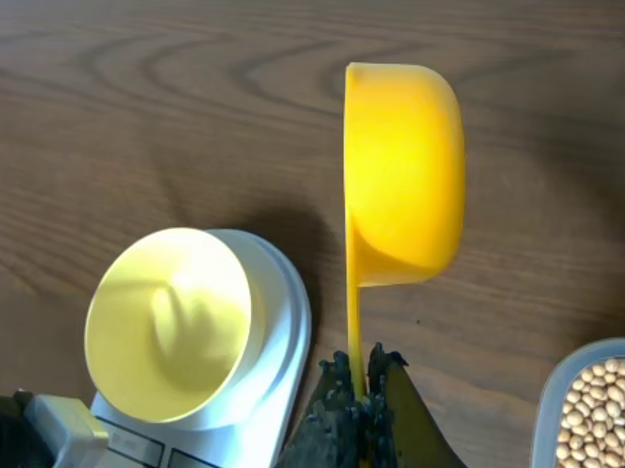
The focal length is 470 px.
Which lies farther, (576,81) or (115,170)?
(115,170)

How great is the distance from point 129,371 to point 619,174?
1.182ft

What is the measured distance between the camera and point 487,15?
1.262 ft

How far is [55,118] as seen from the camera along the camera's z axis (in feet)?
1.69

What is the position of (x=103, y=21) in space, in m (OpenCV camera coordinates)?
(-0.232, -0.239, 0.542)

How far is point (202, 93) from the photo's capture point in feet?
1.51

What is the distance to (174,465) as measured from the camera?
334mm

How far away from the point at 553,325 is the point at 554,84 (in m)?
0.18

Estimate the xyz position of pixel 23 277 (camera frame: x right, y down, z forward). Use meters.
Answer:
(-0.268, 0.041, 0.460)

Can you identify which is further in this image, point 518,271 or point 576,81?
point 576,81

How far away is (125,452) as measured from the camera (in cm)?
35.0

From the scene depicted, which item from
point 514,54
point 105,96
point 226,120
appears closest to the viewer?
point 514,54

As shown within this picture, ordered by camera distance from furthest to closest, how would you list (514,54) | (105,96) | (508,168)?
(105,96)
(514,54)
(508,168)

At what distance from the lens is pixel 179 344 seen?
34.2 centimetres

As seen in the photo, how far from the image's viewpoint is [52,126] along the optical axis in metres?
0.51

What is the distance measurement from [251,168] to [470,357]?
235 millimetres

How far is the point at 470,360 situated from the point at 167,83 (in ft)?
1.26

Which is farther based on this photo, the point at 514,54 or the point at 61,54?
the point at 61,54

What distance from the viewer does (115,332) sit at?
326 mm

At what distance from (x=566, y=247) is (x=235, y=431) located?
25.9cm

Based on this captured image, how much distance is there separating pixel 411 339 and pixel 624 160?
0.20 metres

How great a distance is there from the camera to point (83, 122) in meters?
0.50

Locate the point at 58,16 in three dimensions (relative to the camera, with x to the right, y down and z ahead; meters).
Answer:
(-0.296, -0.255, 0.571)
